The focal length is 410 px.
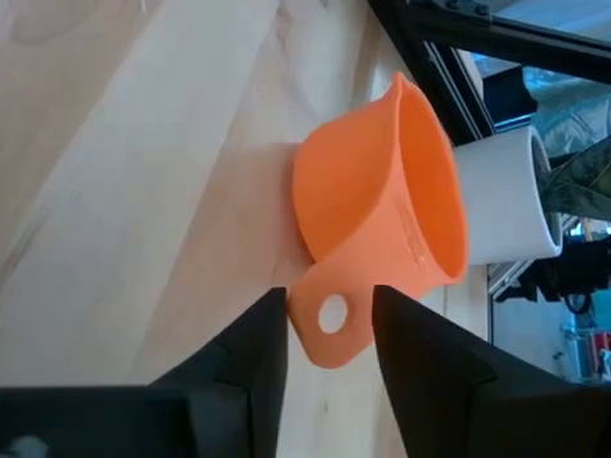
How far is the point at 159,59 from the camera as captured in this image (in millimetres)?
148

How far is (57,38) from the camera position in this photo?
0.118 metres

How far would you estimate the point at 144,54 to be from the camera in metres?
0.143

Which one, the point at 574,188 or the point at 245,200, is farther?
the point at 574,188

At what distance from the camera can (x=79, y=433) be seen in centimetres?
3.5

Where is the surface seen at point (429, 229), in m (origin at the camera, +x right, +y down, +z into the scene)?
(0.058, 0.000, 0.195)

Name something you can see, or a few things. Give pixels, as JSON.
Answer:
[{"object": "orange cup", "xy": [383, 204]}]

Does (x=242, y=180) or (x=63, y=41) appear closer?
(x=63, y=41)

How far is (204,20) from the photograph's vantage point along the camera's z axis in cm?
17.0

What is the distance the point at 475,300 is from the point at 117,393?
16.51 inches

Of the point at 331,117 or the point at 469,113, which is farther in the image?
the point at 469,113

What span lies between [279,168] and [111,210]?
3.52 inches

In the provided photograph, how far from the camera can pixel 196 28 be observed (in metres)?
0.166

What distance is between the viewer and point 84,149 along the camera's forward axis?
0.119 meters

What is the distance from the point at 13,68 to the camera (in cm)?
10.7

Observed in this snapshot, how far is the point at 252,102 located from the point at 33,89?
3.72 inches

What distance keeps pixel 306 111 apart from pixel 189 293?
0.416 feet

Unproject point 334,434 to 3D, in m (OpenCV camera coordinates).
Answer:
(0.013, 0.098, 0.195)
